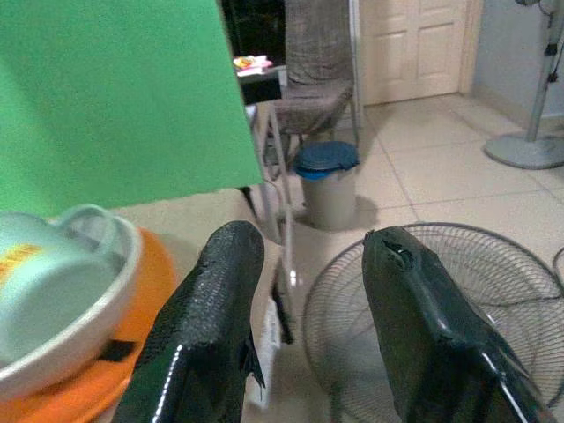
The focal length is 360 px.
- Which of these is closer to the viewer: the spot at pixel <129, 337> or the spot at pixel <135, 211>?
- The spot at pixel <129, 337>.
- Checking: how far is the spot at pixel <45, 63> from the spot at pixel <239, 150>?
- 220 mm.
- Tell me which of the spot at pixel <156, 33> and the spot at pixel <107, 374> is more distant from the lens.
- The spot at pixel <156, 33>.
- Give an estimate of the distance between the spot at pixel <107, 374> and the spot at pixel <156, 33>.
- 312 mm.
- What is the depth value of the spot at pixel <204, 116>?
- 403 mm.
